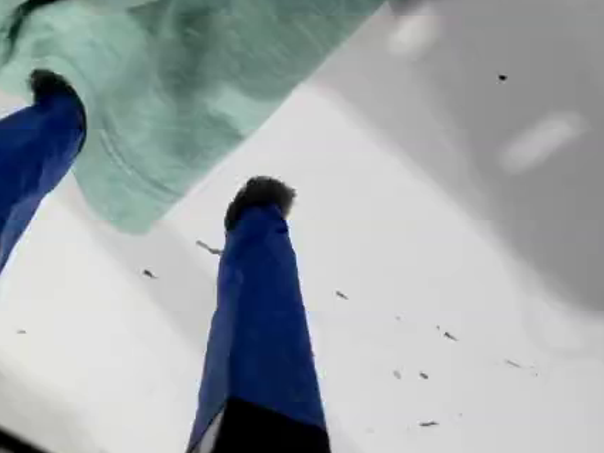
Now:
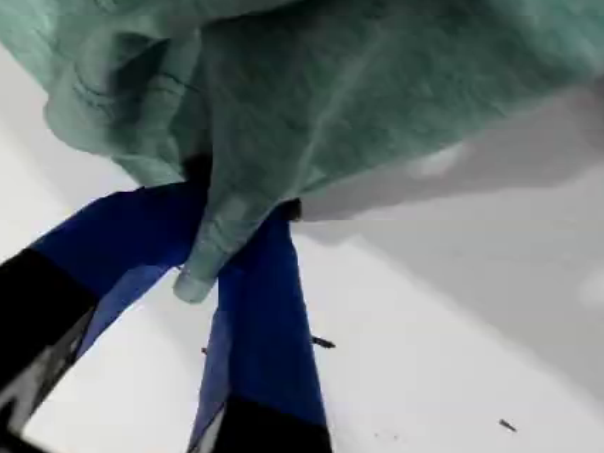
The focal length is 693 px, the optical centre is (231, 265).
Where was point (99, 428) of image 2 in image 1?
[81, 355]
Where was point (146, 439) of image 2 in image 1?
[117, 357]
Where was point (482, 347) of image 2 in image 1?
[323, 215]
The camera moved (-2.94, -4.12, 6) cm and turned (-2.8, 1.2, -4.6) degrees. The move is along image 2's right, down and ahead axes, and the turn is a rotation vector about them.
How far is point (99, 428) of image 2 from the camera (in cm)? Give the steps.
In image 1: (81, 355)
Lens distortion: small
Without the rotation = (81, 355) rotated by (2.8, -1.2, 4.6) degrees = (61, 308)
Shift in y = 308 − 428 = -120 px
Pixels from centre = 308 − 265 = 43 px
Depth = (focal length × move down − pixels from centre × move ahead) ÷ shift = (693 × (-4.12) − 43 × 6) ÷ (-120) = (-2855.16 − 258) ÷ (-120) = -3113.16 ÷ (-120) = 25.9 cm
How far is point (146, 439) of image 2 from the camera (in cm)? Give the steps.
In image 1: (117, 357)
Lens distortion: small
Without the rotation = (117, 357) rotated by (2.8, -1.2, 4.6) degrees = (97, 313)
Shift in y = 313 − 439 = -126 px
Pixels from centre = 313 − 265 = 48 px
Depth = (focal length × move down − pixels from centre × move ahead) ÷ shift = (693 × (-4.12) − 48 × 6) ÷ (-126) = (-2855.16 − 288) ÷ (-126) = -3143.16 ÷ (-126) = 24.9 cm
